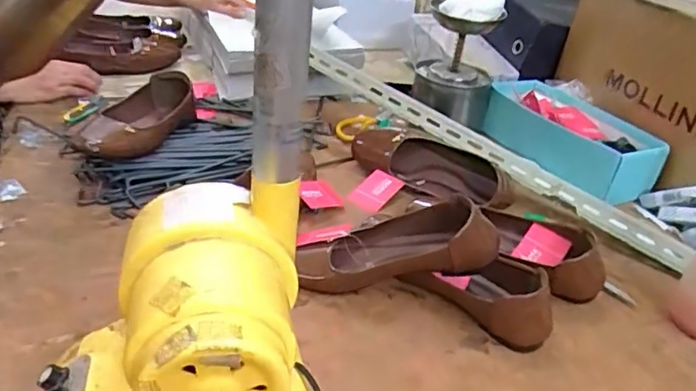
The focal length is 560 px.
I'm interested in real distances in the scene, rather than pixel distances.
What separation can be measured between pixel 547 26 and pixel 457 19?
8.42 inches

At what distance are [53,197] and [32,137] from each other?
0.152 meters

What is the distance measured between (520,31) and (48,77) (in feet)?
2.674

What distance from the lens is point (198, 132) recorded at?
35.03 inches

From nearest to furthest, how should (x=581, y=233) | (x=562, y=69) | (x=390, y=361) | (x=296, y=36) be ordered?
(x=296, y=36) < (x=390, y=361) < (x=581, y=233) < (x=562, y=69)

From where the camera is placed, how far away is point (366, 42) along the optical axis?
1307mm

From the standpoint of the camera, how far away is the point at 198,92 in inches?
40.59

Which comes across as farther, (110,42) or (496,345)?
(110,42)

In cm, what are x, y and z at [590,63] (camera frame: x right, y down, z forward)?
(44.7, -24.3, 103.0)

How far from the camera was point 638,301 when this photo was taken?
2.180ft

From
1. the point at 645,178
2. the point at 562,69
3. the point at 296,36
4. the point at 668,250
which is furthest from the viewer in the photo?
the point at 562,69

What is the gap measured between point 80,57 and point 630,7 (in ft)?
3.130

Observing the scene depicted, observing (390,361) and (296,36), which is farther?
(390,361)

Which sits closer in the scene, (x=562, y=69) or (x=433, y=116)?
(x=433, y=116)

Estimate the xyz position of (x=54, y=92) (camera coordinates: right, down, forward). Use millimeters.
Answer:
(-484, -170, 925)

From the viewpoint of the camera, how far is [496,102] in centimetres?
97.3

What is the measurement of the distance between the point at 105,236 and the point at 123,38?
0.595m

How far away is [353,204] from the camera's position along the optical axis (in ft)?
2.652

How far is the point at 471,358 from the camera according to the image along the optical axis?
0.576m

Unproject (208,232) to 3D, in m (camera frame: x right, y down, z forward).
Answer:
(-0.094, 0.025, 0.377)

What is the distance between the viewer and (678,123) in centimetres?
85.1

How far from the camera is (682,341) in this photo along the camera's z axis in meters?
0.627

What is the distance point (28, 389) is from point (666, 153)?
86.8 centimetres
